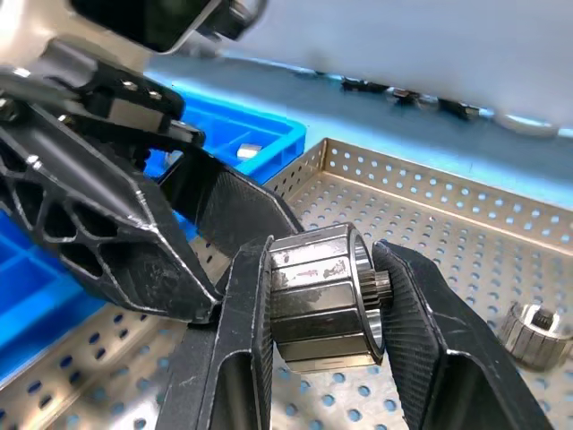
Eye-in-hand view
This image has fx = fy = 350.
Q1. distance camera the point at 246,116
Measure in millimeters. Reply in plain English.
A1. The camera sees the point at 246,116 at a depth of 369 mm.

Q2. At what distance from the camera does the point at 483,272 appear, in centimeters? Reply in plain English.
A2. The point at 483,272 is at a depth of 27 cm.

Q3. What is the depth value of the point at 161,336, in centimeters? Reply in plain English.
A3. The camera is separated from the point at 161,336 by 21 cm.

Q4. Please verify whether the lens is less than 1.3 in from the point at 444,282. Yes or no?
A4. No

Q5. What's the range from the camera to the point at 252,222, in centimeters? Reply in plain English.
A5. In camera coordinates, the point at 252,222 has a depth of 13 cm.

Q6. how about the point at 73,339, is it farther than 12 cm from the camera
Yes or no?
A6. Yes

